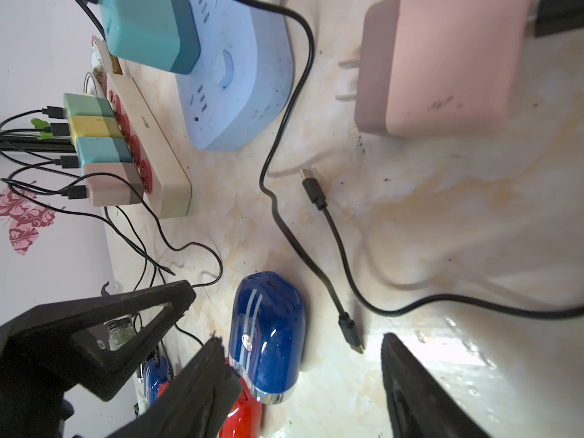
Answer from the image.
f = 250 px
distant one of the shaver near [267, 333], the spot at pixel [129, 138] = The spot at pixel [129, 138].
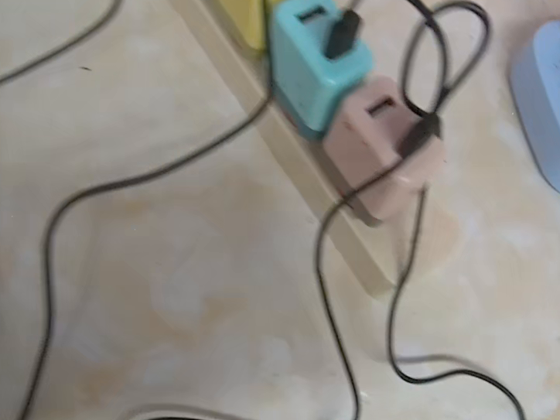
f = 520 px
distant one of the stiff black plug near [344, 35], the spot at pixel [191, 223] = The spot at pixel [191, 223].
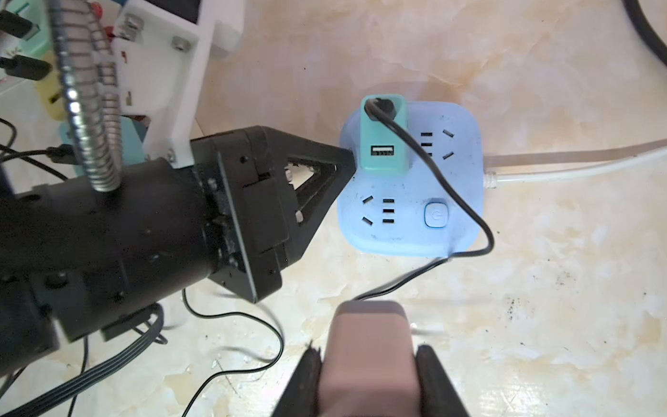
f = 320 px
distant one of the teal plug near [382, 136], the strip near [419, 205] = The strip.
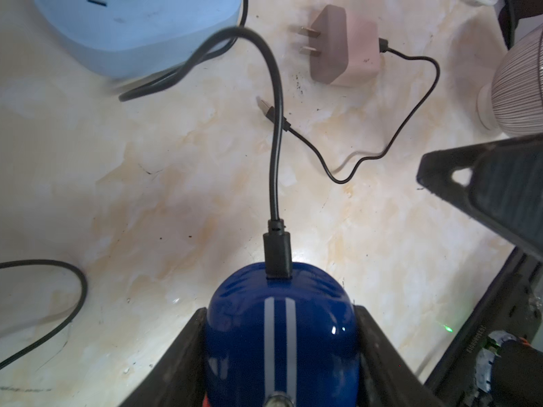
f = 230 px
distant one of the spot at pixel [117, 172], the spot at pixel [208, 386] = The spot at pixel [117, 172].
